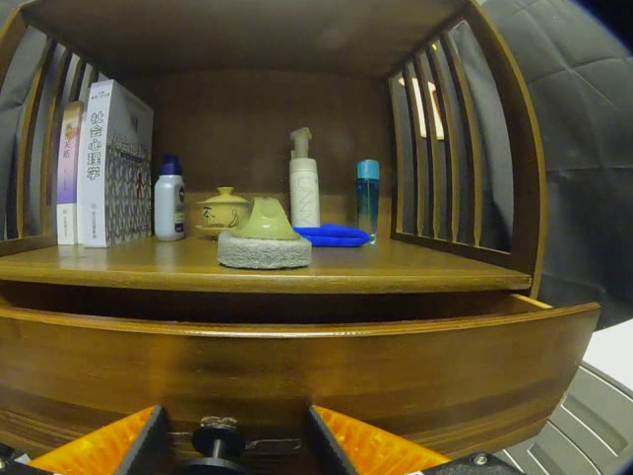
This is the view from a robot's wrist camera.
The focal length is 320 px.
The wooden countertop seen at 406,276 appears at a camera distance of 23.5 cm.
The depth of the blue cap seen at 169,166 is 39.9 cm.
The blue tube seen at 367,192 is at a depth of 48.3 cm.
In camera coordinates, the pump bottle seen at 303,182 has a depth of 47.3 cm.
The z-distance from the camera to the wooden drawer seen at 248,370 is 12.6 cm.
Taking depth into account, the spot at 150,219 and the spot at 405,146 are 45.5 cm apart.
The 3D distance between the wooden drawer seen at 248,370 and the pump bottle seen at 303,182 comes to 38.2 cm.
